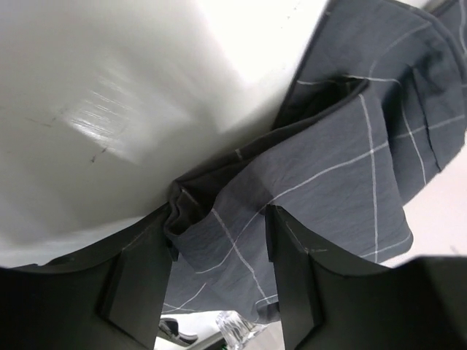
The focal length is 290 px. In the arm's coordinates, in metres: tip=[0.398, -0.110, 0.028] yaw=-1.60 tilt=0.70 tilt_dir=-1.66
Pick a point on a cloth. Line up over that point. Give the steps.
Cloth: pixel (220, 211)
Going straight down, the gripper lands at: (221, 209)
Gap right in the picture ≈ -0.005 m
Gap up in the picture ≈ 0.013 m
Picture right, in the arm's axes = (cos(yaw), sin(yaw)) = (cos(-1.60), sin(-1.60)) = (-0.029, -1.000)
Picture up, in the arm's axes = (-sin(yaw), cos(yaw)) = (1.000, -0.029)
Move = gap right × picture right + gap up × picture up = -0.005 × (-0.029, -1.000) + 0.013 × (1.000, -0.029) = (0.013, 0.005) m
Target = tip + move = (0.398, -0.110) + (0.013, 0.005) = (0.411, -0.105) m
Length of the move = √(0.013² + 0.005²) = 0.014 m
Already lined up (within 0.02 m)? 0.014 < 0.02, so yes
